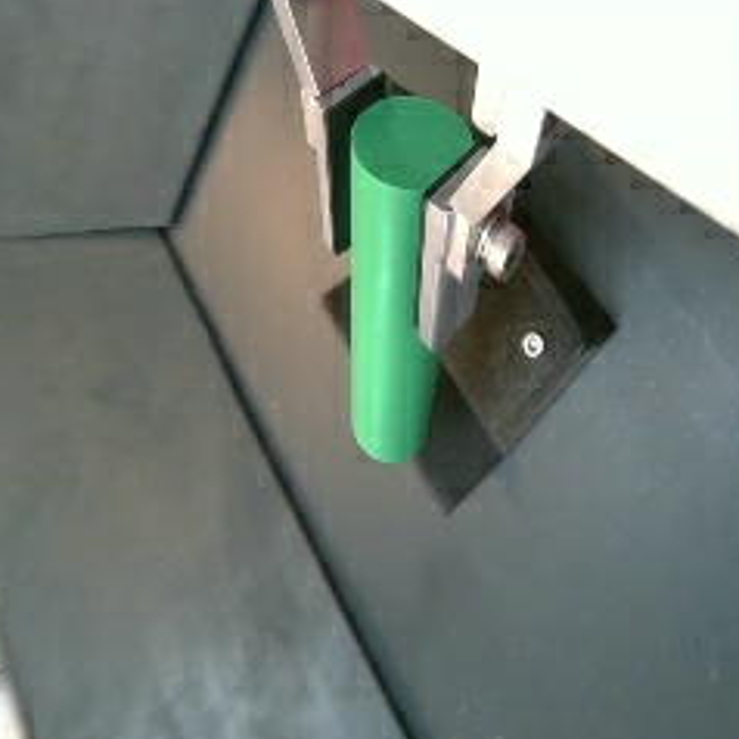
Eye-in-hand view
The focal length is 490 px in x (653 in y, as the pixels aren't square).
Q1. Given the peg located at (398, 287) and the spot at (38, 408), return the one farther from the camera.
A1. spot at (38, 408)

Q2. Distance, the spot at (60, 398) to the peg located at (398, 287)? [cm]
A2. 35.8

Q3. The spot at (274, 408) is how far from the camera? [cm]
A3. 37.5

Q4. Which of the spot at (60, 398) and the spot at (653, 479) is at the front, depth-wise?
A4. spot at (653, 479)

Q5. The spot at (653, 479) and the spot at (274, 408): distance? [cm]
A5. 25.5

